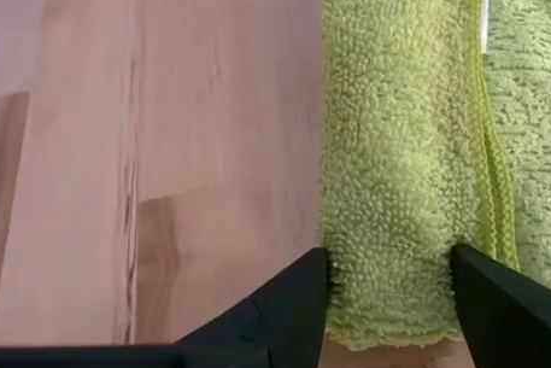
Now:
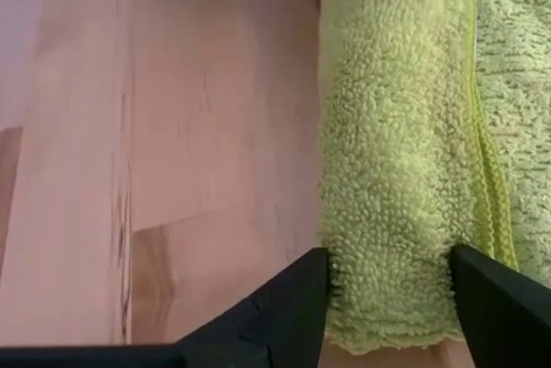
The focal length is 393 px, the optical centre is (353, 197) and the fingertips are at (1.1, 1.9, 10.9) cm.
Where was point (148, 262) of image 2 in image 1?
[155, 233]
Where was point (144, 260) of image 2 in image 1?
[150, 230]
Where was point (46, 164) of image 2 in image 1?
[52, 130]
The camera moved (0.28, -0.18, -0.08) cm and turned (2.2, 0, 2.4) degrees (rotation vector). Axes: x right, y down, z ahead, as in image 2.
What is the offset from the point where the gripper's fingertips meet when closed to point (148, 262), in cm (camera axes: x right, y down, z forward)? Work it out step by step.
Same point in image 1: (155, 233)
Lens distortion: small
With the camera's turn undone = (155, 233) rotated by (-2.2, 0, -2.4) degrees = (156, 257)
Shift in x = 156 - 148 = 8 px, too small to triangulate
Depth: about 11.8 cm
Right of the camera = (x - centre x) * depth / focal length = (148 - 353) * 11.8 / 393 = -6.2 cm
Down from the camera = (y - centre y) * depth / focal length = (262 - 197) * 11.8 / 393 = 2.0 cm
Offset = (right, down, depth) - fingertips = (-6.2, 2.0, 11.8) - (1.1, 1.9, 10.9) = (-7.3, 0.1, 0.9) cm
Between the fingers? no
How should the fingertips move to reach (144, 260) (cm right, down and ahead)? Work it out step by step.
Same point in image 1: (150, 230)
Lens distortion: small
With the camera's turn undone = (150, 230) rotated by (-2.2, 0, -2.4) degrees = (151, 254)
Shift in x = 151 - 144 = 7 px, too small to triangulate
Depth: about 11.9 cm
Right of the camera = (x - centre x) * depth / focal length = (144 - 353) * 11.9 / 393 = -6.3 cm
Down from the camera = (y - centre y) * depth / focal length = (260 - 197) * 11.9 / 393 = 1.9 cm
Offset = (right, down, depth) - fingertips = (-6.3, 1.9, 11.9) - (1.1, 1.9, 10.9) = (-7.4, 0.0, 1.0) cm
Between the fingers? no
